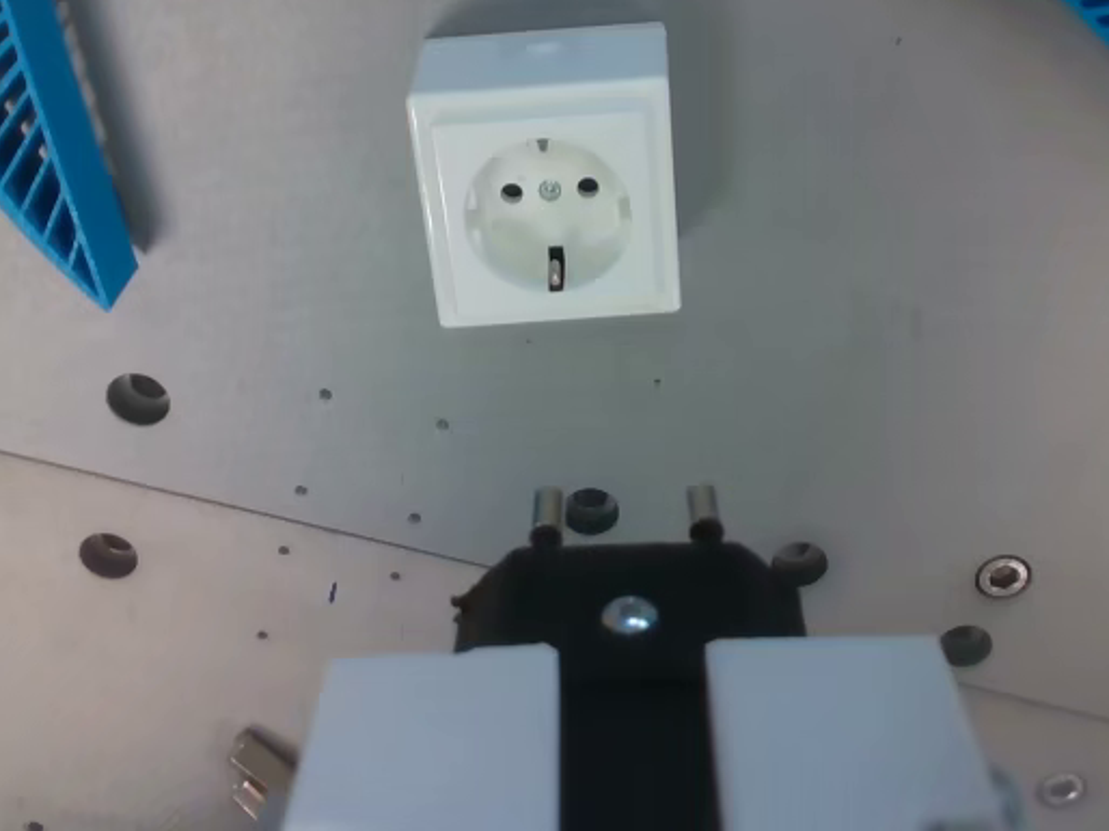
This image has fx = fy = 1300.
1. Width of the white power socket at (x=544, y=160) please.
approximately 2.3 inches
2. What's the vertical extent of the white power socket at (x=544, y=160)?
approximately 2.0 inches
